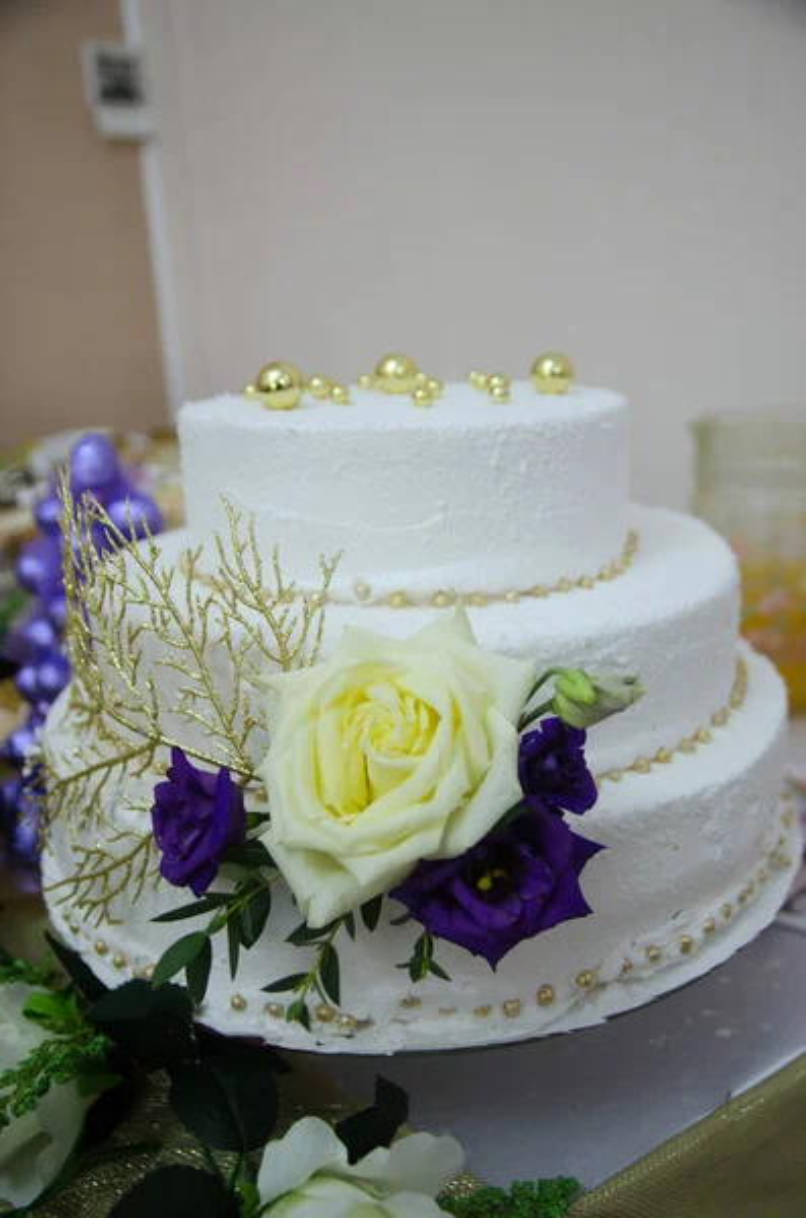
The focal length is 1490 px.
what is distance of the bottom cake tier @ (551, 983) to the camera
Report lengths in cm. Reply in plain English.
In camera coordinates, the bottom cake tier @ (551, 983) has a depth of 58.3 cm.
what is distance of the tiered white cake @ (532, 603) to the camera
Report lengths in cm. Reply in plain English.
In camera coordinates, the tiered white cake @ (532, 603) has a depth of 60.9 cm.
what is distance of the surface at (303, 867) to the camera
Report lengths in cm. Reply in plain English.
In camera coordinates, the surface at (303, 867) has a depth of 48.2 cm.
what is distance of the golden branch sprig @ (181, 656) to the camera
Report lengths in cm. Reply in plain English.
In camera coordinates, the golden branch sprig @ (181, 656) has a depth of 59.9 cm.
